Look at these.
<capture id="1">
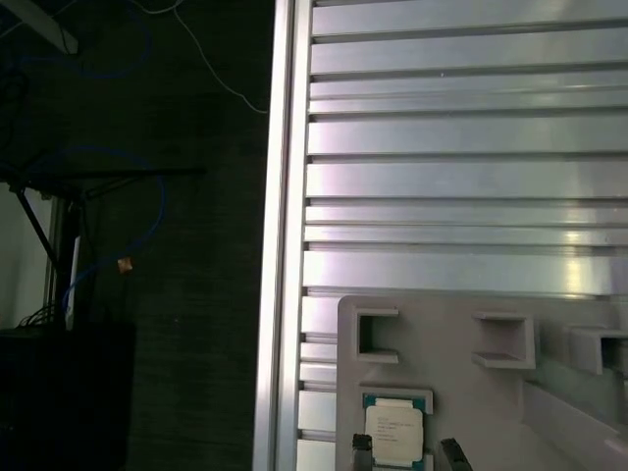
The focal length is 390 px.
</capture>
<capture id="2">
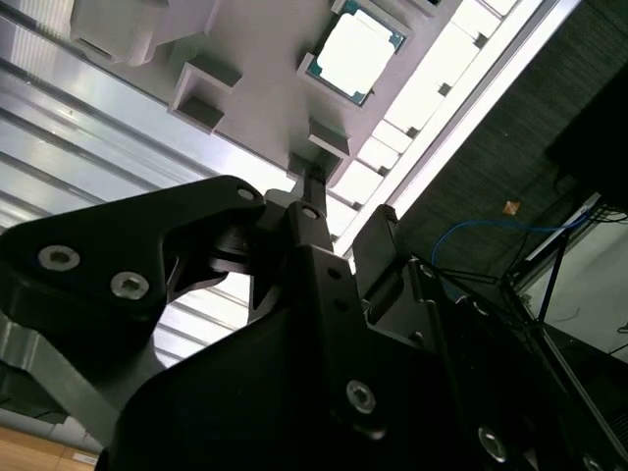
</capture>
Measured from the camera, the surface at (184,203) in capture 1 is 45.7 inches away.
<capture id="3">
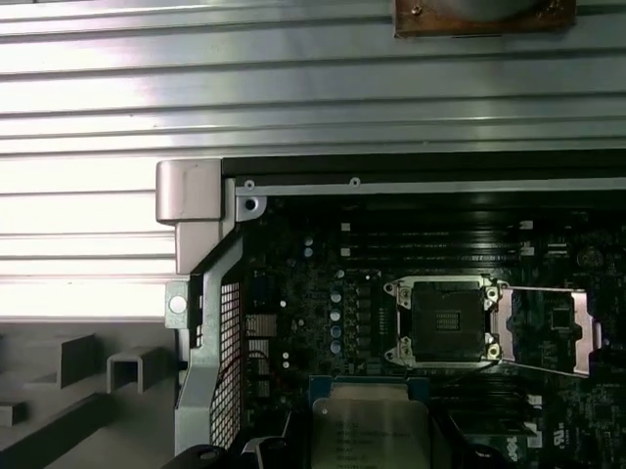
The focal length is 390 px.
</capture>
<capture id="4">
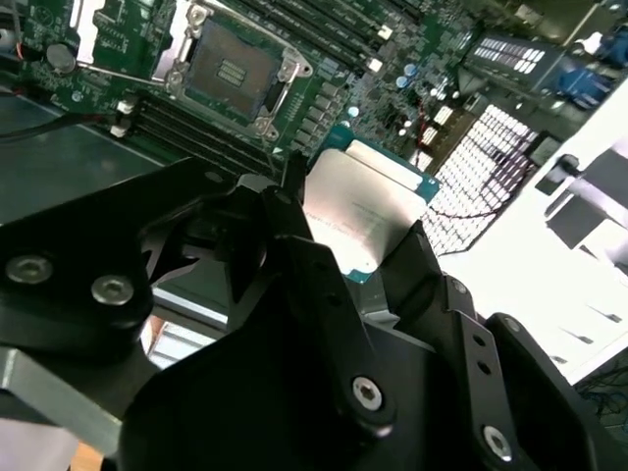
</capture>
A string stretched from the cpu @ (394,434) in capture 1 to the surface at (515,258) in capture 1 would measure 6.8 inches.
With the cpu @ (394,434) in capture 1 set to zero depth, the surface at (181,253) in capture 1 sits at 33.2 inches.
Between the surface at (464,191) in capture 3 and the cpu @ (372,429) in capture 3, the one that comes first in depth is the cpu @ (372,429) in capture 3.
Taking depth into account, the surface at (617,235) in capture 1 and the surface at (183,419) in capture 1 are 44.4 inches apart.
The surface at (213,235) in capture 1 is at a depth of 45.1 inches.
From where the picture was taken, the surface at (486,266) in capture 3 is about 12.3 inches away.
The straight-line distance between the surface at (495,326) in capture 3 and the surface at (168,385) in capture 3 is 11.2 inches.
